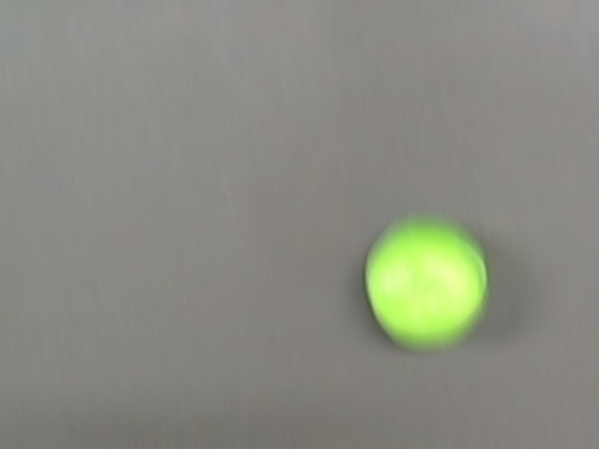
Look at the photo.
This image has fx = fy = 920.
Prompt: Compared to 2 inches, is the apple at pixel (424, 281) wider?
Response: yes

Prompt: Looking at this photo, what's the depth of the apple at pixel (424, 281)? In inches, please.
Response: I'd say 22.3 inches.

